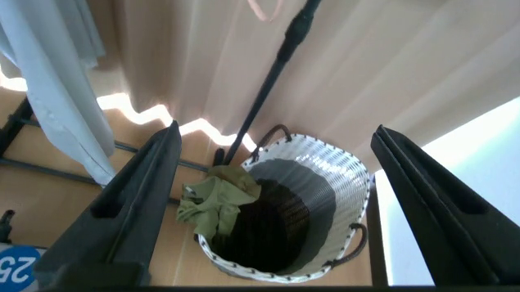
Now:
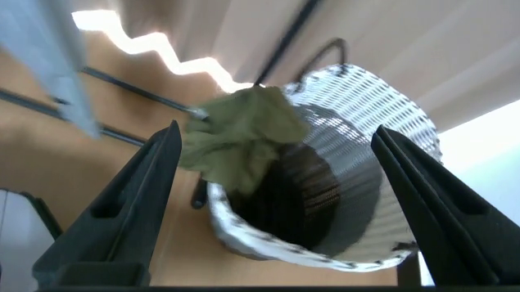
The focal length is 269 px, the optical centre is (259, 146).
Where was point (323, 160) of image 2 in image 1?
[296, 195]
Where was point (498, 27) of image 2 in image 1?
[411, 88]
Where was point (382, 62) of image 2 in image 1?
[334, 114]
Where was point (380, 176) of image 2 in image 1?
[334, 207]
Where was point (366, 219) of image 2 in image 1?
[322, 242]
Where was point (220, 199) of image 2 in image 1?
[204, 244]
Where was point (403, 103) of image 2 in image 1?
[340, 154]
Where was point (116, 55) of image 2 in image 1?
[130, 126]
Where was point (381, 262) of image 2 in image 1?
[310, 276]
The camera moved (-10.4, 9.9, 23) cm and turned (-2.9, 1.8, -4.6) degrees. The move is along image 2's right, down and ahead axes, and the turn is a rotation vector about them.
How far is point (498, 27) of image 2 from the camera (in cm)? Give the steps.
Match in image 1: (411, 88)
Lens distortion: small
With the camera's turn undone = (411, 88) rotated by (2.9, -1.8, 4.6) degrees = (406, 87)
Shift in x = 406 - 498 = -92 px
Pixels from centre = 406 - 259 = 147 px
Depth = (focal length * move right - pixels from centre * move ahead) / shift = (269 * (-10.4) - 147 * 23) / (-92) = (-2797.6 - 3381) / (-92) = -6178.6 / (-92) = 67.2 cm
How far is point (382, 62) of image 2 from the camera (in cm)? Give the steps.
Match in image 1: (334, 114)
Lens distortion: small
With the camera's turn undone = (334, 114) rotated by (2.9, -1.8, 4.6) degrees = (328, 106)
Shift in x = 328 - 382 = -54 px
Pixels from centre = 328 - 259 = 69 px
Depth = (focal length * move right - pixels from centre * move ahead) / shift = (269 * (-10.4) - 69 * 23) / (-54) = (-2797.6 - 1587) / (-54) = -4384.6 / (-54) = 81.2 cm
